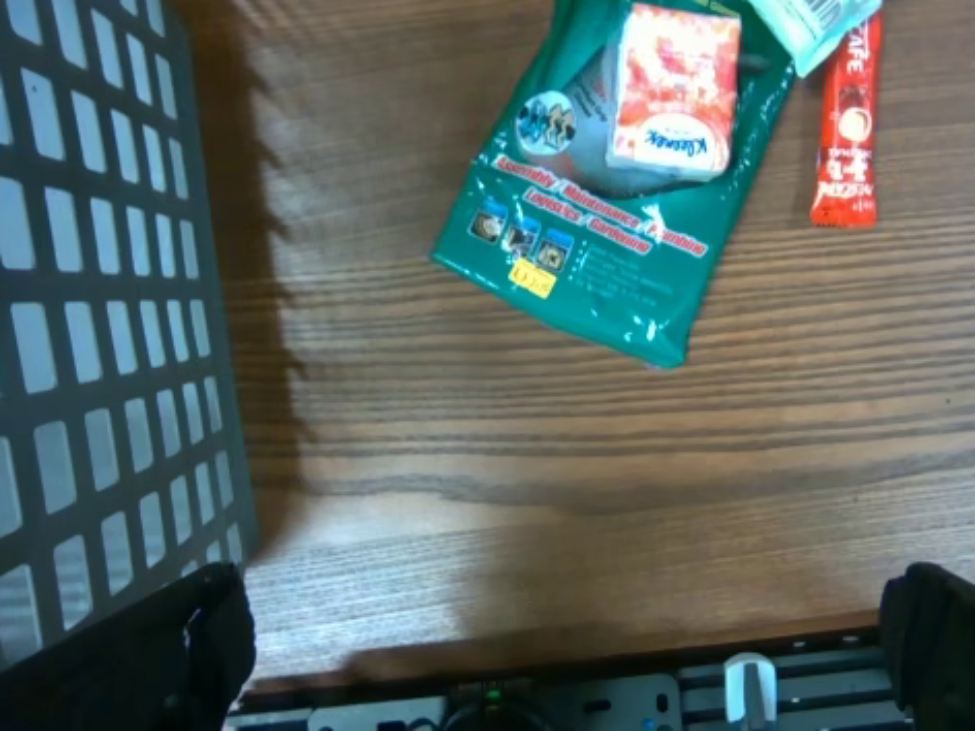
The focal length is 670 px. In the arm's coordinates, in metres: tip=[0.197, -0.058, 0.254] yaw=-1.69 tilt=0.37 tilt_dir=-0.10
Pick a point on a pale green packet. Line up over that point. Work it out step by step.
Pale green packet: pixel (806, 19)
Spot straight below the gripper: (577, 381)
Error right in the image: about 0.107 m
Error up in the image: about 0.176 m
Image right, in the arm's axes = (cos(yaw), sin(yaw)) = (cos(-1.69), sin(-1.69)) = (-0.119, -0.993)
Image up, in the arm's axes = (-sin(yaw), cos(yaw)) = (0.993, -0.119)
Move = error right * image right + error up * image up = 0.107 * (-0.119, -0.993) + 0.176 * (0.993, -0.119) = (0.162, -0.127) m
New position = tip + move = (0.197, -0.058) + (0.162, -0.127) = (0.359, -0.185) m
Length of the move = sqrt(0.162^2 + (-0.127)^2) = 0.206 m
Lined up before moving (within 0.02 m)? 0.206 >= 0.02, so no
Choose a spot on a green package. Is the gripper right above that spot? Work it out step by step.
Green package: pixel (589, 238)
Spot straight below the gripper: (577, 381)
Error right in the image: about 0.005 m
Error up in the image: about 0.074 m
Image right, in the arm's axes = (cos(yaw), sin(yaw)) = (cos(-1.69), sin(-1.69)) = (-0.119, -0.993)
Image up, in the arm's axes = (-sin(yaw), cos(yaw)) = (0.993, -0.119)
Move = error right * image right + error up * image up = 0.005 * (-0.119, -0.993) + 0.074 * (0.993, -0.119) = (0.073, -0.014) m
New position = tip + move = (0.197, -0.058) + (0.073, -0.014) = (0.270, -0.072) m
Length of the move = sqrt(0.073^2 + (-0.014)^2) = 0.074 m
Lined up (within 0.02 m)? 0.074 >= 0.02, so no
